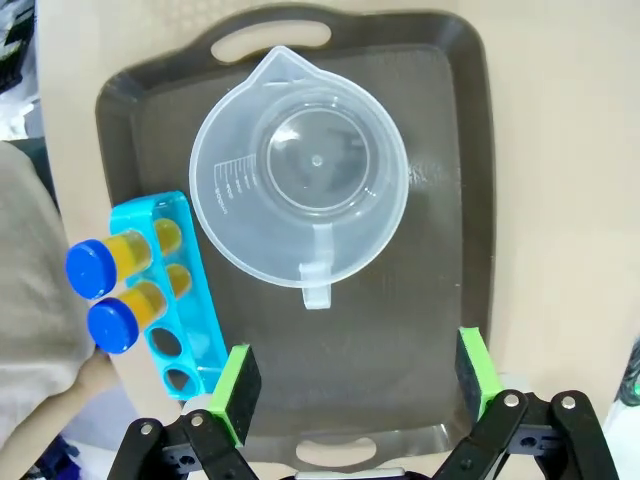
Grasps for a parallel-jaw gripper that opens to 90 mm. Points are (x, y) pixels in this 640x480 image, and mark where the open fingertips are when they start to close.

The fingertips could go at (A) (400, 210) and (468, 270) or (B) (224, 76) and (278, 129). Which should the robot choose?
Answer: B

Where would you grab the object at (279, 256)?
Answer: [[211, 104], [261, 142]]

